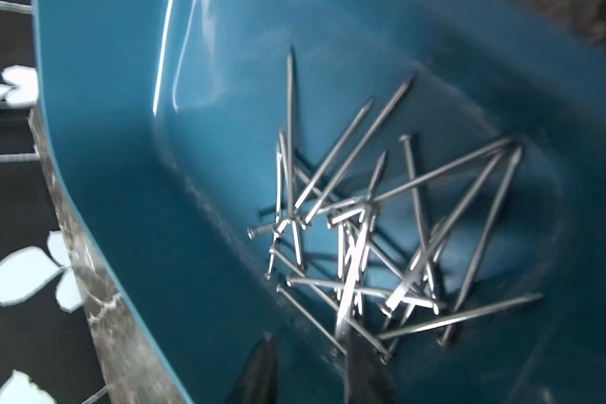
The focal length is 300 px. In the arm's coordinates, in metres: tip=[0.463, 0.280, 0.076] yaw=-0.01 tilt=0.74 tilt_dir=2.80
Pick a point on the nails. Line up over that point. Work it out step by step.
Nails: at (368, 227)
Where the gripper would land: (382, 280)
Gap right in the image ≈ -0.008 m
Gap up in the image ≈ 0.021 m
Image right, in the arm's axes = (cos(yaw), sin(yaw)) = (cos(-0.01), sin(-0.01)) = (1.000, -0.010)
Image up, in the arm's axes = (-sin(yaw), cos(yaw)) = (0.010, 1.000)
Move = gap right * image right + gap up * image up = -0.008 * (1.000, -0.010) + 0.021 * (0.010, 1.000) = (-0.008, 0.021) m
Goal = tip + move = (0.463, 0.280) + (-0.008, 0.021) = (0.455, 0.301) m
Length of the move = sqrt((-0.008)^2 + 0.021^2) = 0.022 m
Already lined up (within 0.02 m)? 0.022 >= 0.02, so no
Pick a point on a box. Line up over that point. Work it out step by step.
Box: at (108, 100)
Where the gripper would land: (382, 280)
Gap right in the image ≈ -0.168 m
Gap up in the image ≈ 0.071 m
Image right, in the arm's axes = (cos(yaw), sin(yaw)) = (cos(-0.01), sin(-0.01)) = (1.000, -0.010)
Image up, in the arm's axes = (-sin(yaw), cos(yaw)) = (0.010, 1.000)
Move = gap right * image right + gap up * image up = -0.168 * (1.000, -0.010) + 0.071 * (0.010, 1.000) = (-0.167, 0.073) m
Goal = tip + move = (0.463, 0.280) + (-0.167, 0.073) = (0.296, 0.353) m
Length of the move = sqrt((-0.167)^2 + 0.073^2) = 0.182 m
Already lined up (within 0.02 m)? 0.182 >= 0.02, so no
